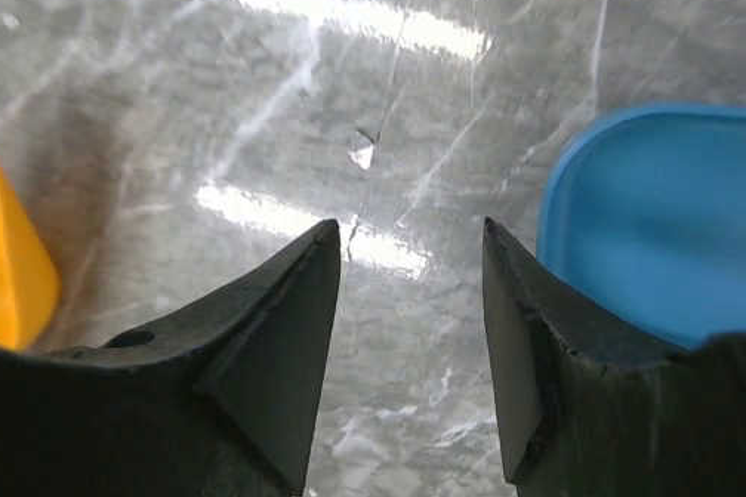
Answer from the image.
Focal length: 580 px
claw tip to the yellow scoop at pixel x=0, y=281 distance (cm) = 19
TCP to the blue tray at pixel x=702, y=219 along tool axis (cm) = 4
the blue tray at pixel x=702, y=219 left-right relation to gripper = right
